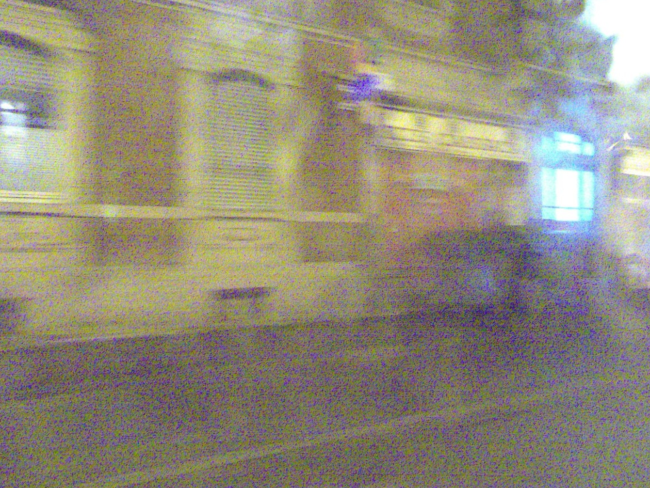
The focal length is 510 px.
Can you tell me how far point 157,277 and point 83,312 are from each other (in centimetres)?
94

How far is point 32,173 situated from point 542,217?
8859mm

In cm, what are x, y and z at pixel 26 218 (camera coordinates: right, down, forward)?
(-356, -30, 657)

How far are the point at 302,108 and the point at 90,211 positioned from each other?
3297mm

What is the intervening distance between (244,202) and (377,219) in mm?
2254

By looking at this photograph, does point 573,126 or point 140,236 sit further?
point 573,126

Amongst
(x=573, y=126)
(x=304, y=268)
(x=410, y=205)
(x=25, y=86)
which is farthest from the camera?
(x=573, y=126)

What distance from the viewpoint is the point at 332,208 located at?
8.25m

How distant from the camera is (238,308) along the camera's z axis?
25.4 ft

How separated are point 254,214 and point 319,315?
5.96 feet

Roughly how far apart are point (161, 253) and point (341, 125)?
3.33m

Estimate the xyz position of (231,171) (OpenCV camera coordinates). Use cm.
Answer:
(-136, -105, 776)

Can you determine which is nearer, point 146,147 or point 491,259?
point 146,147

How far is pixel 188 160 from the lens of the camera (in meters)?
7.32

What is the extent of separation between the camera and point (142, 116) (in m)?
7.09

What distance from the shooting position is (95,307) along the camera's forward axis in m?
6.81

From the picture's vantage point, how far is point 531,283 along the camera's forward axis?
882cm

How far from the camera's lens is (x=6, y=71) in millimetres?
6642

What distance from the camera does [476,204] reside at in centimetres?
956

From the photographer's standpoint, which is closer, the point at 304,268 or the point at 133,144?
the point at 133,144

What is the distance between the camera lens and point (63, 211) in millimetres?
6692

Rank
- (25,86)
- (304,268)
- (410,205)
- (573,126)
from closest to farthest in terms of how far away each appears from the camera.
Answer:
(25,86) → (304,268) → (410,205) → (573,126)

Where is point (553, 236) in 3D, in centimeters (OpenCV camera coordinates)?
(416, -13, 883)
